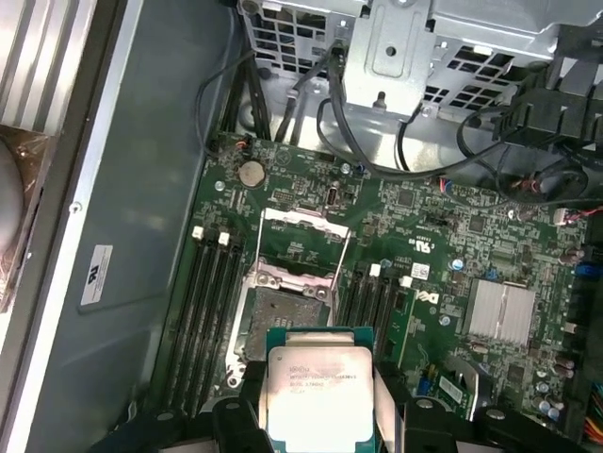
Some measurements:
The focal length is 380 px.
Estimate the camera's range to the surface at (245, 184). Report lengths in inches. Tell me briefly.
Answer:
11.6 inches.
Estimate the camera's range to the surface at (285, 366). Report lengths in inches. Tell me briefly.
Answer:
6.0 inches.
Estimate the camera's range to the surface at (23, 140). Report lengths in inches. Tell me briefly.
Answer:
12.5 inches.
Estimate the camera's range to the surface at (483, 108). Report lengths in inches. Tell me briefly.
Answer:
11.6 inches.
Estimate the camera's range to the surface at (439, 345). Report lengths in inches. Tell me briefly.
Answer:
11.2 inches.
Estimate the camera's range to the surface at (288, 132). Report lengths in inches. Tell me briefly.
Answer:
12.5 inches.
